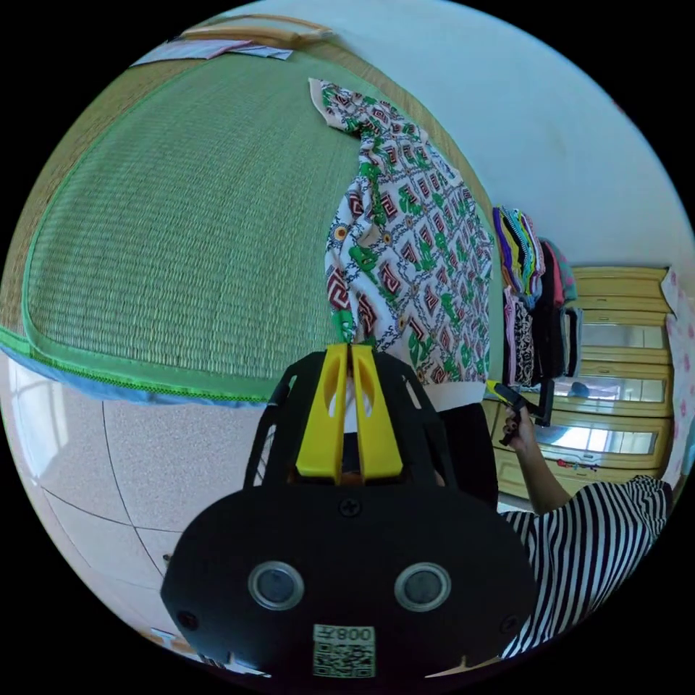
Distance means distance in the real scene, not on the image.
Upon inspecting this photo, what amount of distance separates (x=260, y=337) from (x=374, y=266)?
0.20 metres

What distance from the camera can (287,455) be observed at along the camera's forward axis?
65 mm

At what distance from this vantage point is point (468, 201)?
0.61 metres

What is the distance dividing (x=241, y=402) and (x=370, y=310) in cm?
18.4

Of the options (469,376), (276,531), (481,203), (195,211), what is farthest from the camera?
(481,203)

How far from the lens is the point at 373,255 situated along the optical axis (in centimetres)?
28.9

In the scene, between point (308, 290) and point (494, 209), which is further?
point (494, 209)

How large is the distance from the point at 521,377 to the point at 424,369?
2.987ft

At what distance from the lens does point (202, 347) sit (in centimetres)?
15.8

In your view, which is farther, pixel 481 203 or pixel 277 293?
pixel 481 203

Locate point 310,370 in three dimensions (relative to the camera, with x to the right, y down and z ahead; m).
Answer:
(-0.020, 0.007, 0.099)

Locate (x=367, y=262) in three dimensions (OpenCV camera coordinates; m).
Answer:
(0.023, -0.136, 0.280)

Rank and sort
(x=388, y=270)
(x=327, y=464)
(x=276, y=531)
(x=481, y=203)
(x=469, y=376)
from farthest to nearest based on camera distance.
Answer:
(x=481, y=203) > (x=469, y=376) > (x=388, y=270) > (x=327, y=464) > (x=276, y=531)

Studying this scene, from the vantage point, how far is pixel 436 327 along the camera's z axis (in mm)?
408

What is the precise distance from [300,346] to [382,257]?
20.2 centimetres

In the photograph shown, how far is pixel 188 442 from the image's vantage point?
0.63 meters

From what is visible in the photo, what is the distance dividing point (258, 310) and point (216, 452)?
33.49 inches

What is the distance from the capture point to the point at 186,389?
15.0 centimetres

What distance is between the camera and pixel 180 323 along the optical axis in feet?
0.48

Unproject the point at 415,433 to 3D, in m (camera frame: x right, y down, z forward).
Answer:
(0.025, 0.030, 0.072)

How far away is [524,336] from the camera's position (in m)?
0.86

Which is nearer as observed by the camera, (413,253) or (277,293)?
(277,293)

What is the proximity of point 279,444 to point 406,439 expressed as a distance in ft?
0.15
